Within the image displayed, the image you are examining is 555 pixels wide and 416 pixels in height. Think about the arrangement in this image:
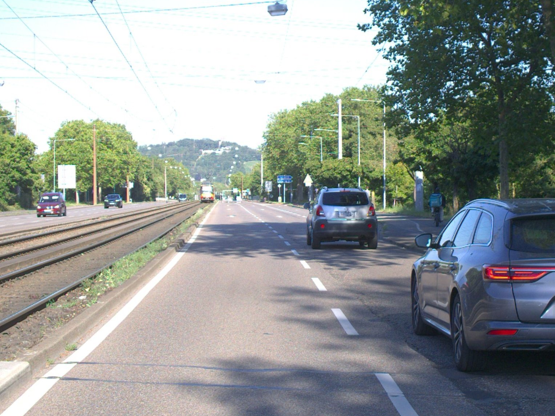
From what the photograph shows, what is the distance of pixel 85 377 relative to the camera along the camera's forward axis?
10.3 m

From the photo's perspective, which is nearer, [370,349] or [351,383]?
[351,383]

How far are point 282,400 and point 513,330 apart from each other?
1780 millimetres

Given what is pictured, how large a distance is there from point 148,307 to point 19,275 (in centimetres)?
910

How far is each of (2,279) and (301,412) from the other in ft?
52.5

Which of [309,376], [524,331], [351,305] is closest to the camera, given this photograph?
[524,331]

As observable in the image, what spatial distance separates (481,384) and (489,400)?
333mm

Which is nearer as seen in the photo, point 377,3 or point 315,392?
point 315,392

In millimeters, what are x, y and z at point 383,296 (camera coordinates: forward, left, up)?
(19086, -1618, -1344)

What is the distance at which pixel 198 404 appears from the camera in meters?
9.02

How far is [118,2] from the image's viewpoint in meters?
26.4

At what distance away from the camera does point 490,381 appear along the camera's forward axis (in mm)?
9568

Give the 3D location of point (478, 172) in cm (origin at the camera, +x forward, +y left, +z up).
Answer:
(5312, -856, 149)

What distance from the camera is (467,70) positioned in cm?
4008

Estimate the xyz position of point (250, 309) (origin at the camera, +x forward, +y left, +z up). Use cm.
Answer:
(1673, 36, -135)

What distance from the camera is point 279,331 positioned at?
14151mm

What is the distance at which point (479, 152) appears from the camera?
53042 millimetres

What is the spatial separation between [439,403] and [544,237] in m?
1.45

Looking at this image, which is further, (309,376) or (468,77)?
(468,77)

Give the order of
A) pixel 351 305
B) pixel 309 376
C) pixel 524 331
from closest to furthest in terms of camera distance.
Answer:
1. pixel 524 331
2. pixel 309 376
3. pixel 351 305

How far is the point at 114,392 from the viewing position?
941cm

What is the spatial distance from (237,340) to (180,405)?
4.16 m

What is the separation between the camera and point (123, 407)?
881 centimetres
